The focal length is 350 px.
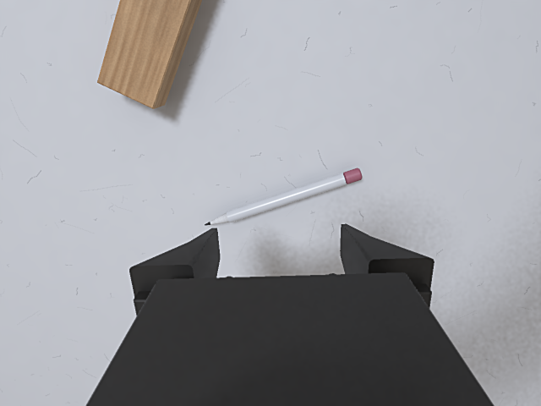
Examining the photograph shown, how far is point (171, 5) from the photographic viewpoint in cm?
17.9

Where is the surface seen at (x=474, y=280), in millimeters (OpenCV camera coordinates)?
(157, 59, 267)

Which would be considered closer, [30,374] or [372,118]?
[372,118]

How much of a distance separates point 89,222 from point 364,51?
0.220m

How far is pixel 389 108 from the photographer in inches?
8.67

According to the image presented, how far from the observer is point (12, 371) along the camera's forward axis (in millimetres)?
306

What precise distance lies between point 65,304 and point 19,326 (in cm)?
4.9

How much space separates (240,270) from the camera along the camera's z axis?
10.45 inches

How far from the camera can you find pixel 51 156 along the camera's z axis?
234mm

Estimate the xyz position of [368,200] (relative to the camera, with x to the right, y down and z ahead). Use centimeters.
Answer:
(6.8, -0.1, 24.3)

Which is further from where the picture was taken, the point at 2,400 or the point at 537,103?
the point at 2,400

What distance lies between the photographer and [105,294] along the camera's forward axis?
0.903 ft

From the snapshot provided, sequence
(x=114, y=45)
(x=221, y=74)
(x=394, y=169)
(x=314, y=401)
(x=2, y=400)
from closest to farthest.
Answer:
1. (x=314, y=401)
2. (x=114, y=45)
3. (x=221, y=74)
4. (x=394, y=169)
5. (x=2, y=400)

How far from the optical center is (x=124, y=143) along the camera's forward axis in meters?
0.230

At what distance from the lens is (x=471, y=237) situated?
0.830 ft

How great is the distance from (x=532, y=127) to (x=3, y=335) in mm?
429

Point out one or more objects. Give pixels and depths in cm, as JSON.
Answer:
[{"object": "pen", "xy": [289, 196], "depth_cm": 23.4}, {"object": "block", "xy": [147, 48], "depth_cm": 18.7}]

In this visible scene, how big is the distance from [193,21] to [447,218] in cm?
21.2
